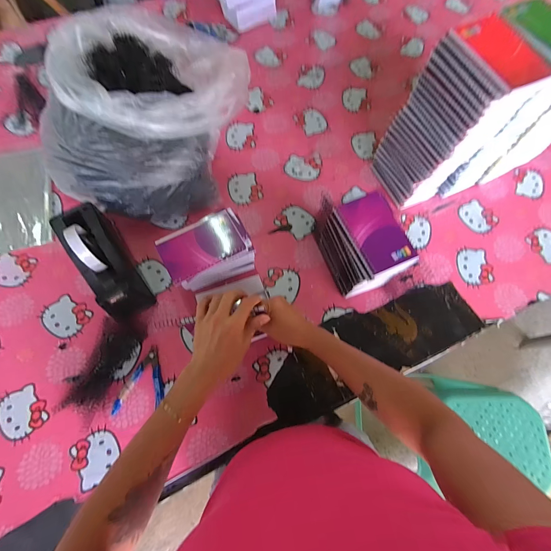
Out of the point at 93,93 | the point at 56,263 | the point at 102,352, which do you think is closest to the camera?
the point at 93,93

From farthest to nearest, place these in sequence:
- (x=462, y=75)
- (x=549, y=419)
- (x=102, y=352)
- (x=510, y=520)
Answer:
(x=549, y=419) → (x=102, y=352) → (x=462, y=75) → (x=510, y=520)

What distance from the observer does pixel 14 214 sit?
0.637 metres

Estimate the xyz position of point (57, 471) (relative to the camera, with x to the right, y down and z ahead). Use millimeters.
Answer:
(-352, 319, 456)

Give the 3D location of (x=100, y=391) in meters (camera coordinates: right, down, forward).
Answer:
(-0.299, 0.202, 0.488)

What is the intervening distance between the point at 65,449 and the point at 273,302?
1.381 ft

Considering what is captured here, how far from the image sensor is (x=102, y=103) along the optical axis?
0.466 m

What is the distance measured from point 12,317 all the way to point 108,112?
0.422 m

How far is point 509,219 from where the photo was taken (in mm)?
630

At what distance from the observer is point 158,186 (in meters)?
0.566

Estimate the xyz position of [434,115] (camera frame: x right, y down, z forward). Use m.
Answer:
(0.265, -0.262, 0.479)

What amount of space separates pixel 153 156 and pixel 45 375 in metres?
0.434

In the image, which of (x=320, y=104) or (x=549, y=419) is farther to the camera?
(x=549, y=419)

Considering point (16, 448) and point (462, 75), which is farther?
point (16, 448)

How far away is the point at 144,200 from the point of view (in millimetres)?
565

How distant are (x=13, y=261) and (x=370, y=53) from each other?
3.434 ft

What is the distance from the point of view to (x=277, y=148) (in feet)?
2.343

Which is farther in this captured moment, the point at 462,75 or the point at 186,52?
the point at 186,52

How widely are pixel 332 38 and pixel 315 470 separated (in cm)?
107.9

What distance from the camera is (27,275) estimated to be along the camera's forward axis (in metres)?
0.589

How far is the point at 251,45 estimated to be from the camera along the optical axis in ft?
2.830

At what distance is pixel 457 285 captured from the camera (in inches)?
22.80

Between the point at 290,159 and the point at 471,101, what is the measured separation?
0.378 metres
